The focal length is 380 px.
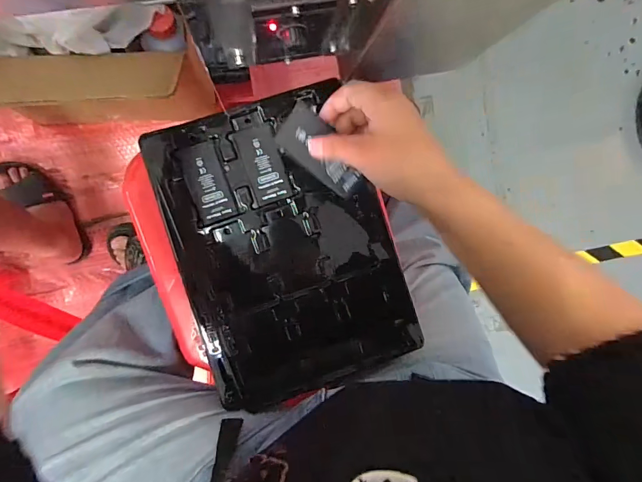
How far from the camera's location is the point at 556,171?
3.522ft

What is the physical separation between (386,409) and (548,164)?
1.007 meters

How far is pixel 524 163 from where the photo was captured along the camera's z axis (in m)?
1.065

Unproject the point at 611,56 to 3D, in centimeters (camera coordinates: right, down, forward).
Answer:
(79.0, -50.1, 104.5)

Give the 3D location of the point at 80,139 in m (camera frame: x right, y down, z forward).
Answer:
(-0.525, -0.223, 0.839)

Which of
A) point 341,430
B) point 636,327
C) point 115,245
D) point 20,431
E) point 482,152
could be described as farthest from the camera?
point 482,152

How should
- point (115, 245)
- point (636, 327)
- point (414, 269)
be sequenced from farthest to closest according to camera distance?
point (115, 245)
point (414, 269)
point (636, 327)

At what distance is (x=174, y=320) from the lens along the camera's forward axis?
472 mm

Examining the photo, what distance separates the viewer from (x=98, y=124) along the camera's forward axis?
0.840 meters

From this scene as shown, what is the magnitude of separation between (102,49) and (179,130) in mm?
303

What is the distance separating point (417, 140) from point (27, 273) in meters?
1.014

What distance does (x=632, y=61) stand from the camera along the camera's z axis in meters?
1.046

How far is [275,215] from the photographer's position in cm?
43.7

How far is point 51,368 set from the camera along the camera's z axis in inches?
17.46

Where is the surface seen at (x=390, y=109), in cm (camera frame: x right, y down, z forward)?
(5.3, -10.1, 29.4)

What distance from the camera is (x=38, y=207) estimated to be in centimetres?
76.8

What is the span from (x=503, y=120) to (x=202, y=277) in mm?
909

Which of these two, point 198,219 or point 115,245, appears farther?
point 115,245

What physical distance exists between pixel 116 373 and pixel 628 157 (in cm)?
131.5

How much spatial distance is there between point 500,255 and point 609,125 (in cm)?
106.5

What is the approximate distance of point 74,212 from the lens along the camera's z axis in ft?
2.914

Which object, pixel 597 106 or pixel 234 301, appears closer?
pixel 234 301

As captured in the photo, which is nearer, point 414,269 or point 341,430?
point 341,430
